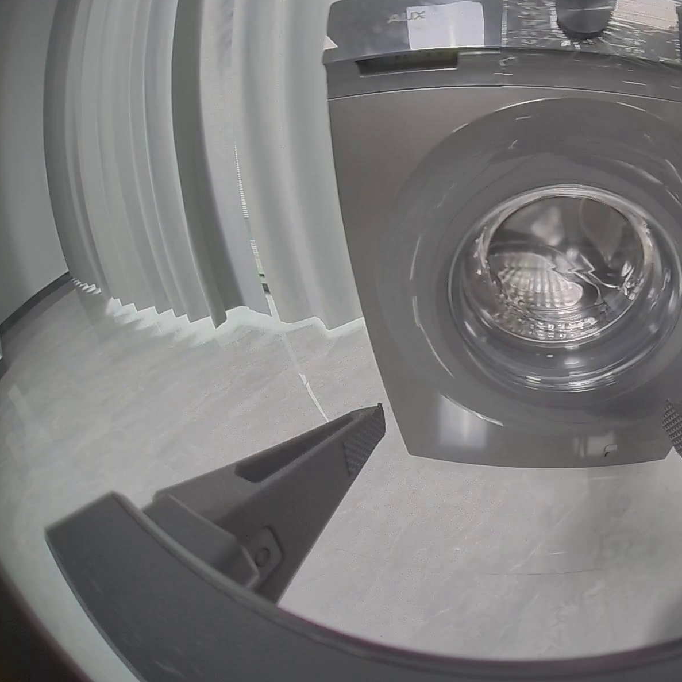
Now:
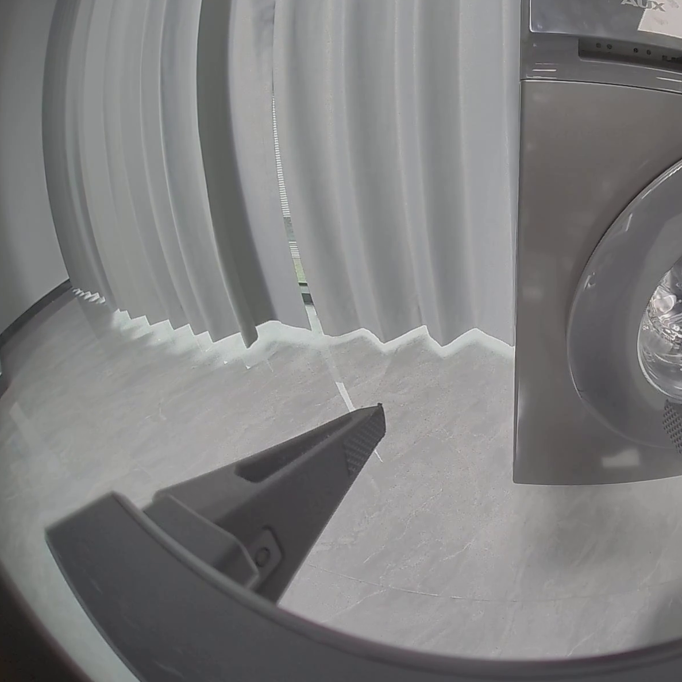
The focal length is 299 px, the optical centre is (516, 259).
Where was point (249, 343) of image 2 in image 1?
[217, 324]
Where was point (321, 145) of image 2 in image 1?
[273, 150]
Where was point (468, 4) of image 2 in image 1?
hidden
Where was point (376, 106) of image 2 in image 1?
[315, 115]
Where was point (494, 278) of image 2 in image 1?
hidden
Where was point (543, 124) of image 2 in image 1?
[342, 132]
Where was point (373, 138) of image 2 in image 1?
[314, 143]
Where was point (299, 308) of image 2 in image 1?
[260, 296]
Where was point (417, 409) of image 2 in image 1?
[346, 386]
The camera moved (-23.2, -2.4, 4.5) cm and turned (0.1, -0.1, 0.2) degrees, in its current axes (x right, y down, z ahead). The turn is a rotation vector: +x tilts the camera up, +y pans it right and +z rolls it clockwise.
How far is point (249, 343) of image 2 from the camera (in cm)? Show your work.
Same point in image 1: (217, 324)
Lens distortion: too large to triangulate
Depth ≈ 75.9 cm
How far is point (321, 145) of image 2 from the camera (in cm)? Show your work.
Same point in image 1: (273, 150)
Lens distortion: too large to triangulate
Depth ≈ 73.0 cm
